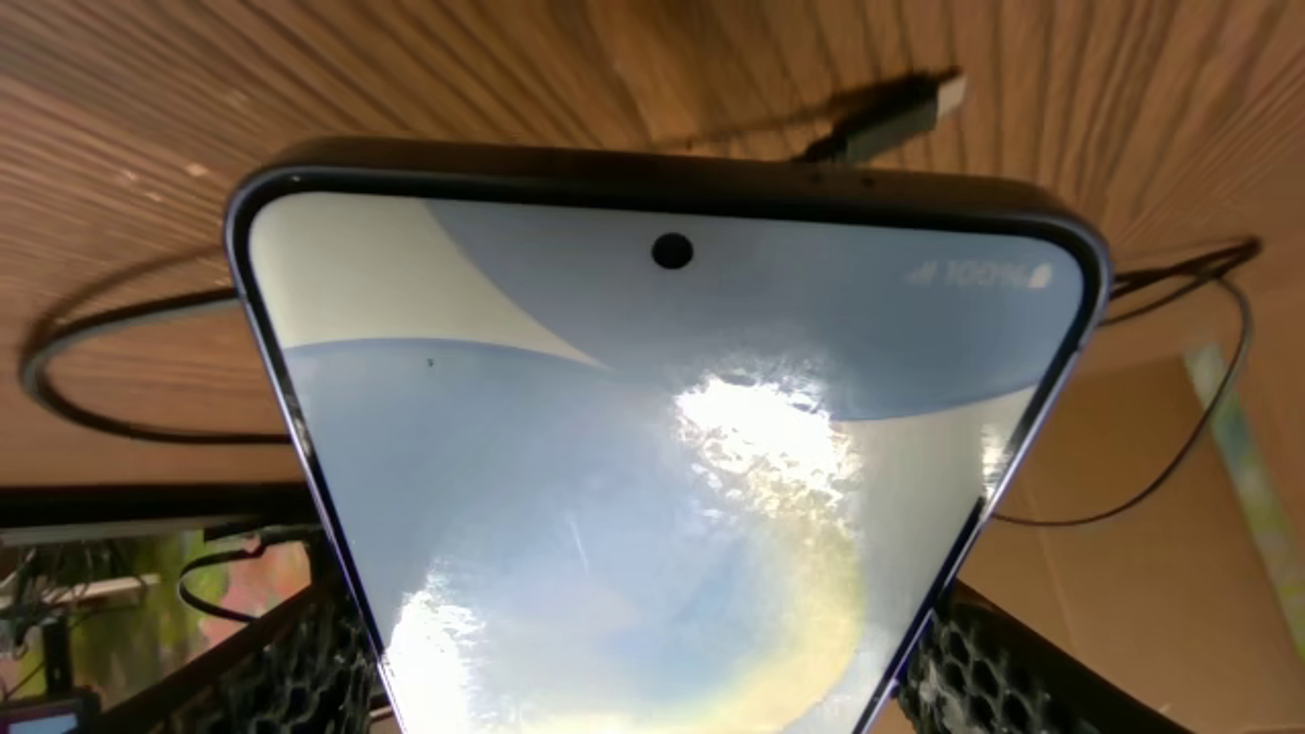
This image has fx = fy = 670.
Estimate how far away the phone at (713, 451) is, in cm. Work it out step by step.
Physical size ≈ 7.7 cm
Opposite edges: (292, 430), (1013, 466)
Apparent size = √((1013 − 292)² + (466 − 430)²) = 722 px
Depth = focal length × physical size ÷ apparent size = 670 × 7.7 ÷ 722 = 7.1 cm
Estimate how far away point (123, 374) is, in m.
0.20
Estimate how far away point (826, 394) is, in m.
0.07
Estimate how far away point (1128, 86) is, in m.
0.15
